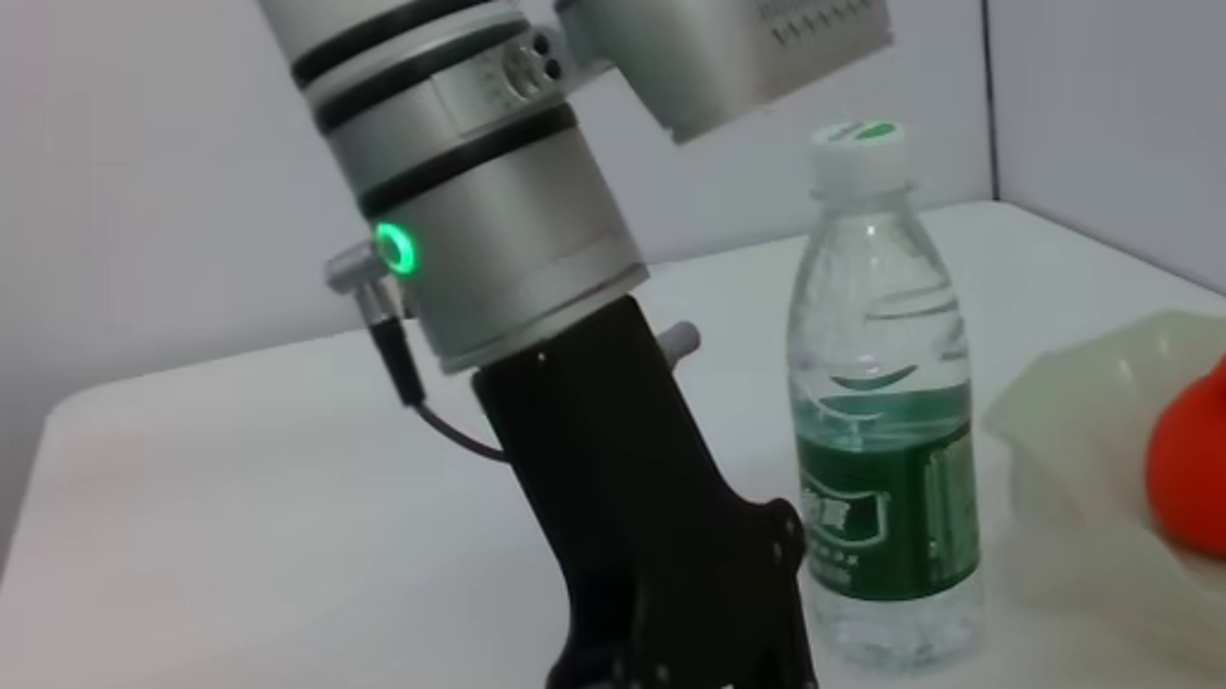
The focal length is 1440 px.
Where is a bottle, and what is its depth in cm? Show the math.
Pixel: (876, 330)
Edge pixels: (860, 122), (902, 669)
Span in pixels = sqrt((902 - 860)^2 + (669 - 122)^2) = 549 px
Actual span: about 17.9 cm
Depth = focal length * actual span / span in pixels = 1440 * 17.9 / 549 = 47.0 cm
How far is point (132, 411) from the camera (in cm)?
77.6
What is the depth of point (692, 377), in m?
0.745
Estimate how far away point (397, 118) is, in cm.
32.1
